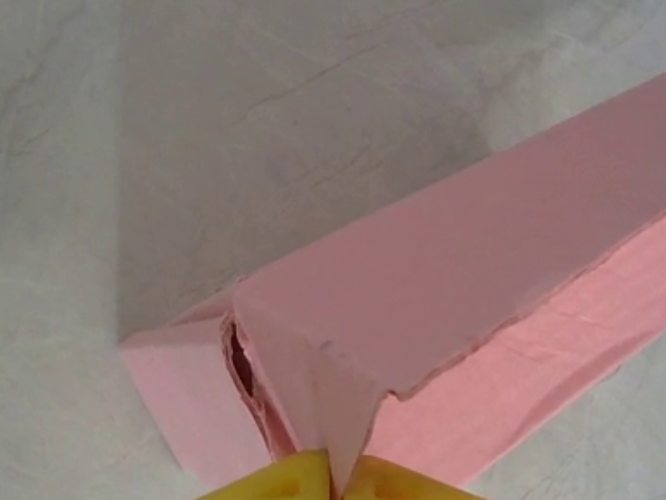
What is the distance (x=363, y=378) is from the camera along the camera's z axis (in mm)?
81

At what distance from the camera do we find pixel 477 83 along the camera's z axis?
10.26 inches

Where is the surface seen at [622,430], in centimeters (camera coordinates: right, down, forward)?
(11.7, 7.3, 27.4)

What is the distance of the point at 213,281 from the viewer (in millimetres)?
204

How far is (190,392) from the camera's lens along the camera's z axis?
0.143 metres

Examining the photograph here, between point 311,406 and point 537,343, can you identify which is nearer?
point 311,406

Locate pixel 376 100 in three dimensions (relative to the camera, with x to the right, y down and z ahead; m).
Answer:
(0.016, -0.053, 0.239)

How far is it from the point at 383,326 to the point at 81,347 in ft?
0.403

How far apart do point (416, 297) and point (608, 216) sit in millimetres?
39

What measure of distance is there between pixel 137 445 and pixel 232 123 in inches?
3.94

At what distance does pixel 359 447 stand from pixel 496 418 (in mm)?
56

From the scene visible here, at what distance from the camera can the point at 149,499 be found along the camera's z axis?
0.620 feet

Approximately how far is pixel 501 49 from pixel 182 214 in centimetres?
14.8

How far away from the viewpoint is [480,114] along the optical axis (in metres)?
0.260

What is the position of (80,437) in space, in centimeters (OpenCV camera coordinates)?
(-6.8, 5.0, 18.3)

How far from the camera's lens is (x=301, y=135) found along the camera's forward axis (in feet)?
0.733

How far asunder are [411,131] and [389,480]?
7.00 inches

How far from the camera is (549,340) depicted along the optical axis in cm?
13.4

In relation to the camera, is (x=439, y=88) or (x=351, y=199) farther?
(x=439, y=88)

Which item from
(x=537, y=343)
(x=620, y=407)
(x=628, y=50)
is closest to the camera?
(x=537, y=343)

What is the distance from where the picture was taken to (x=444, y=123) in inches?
9.88

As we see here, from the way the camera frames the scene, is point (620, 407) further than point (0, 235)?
Yes

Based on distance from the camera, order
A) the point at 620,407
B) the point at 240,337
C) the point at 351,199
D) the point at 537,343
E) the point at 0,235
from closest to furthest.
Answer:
the point at 240,337 < the point at 537,343 < the point at 0,235 < the point at 351,199 < the point at 620,407
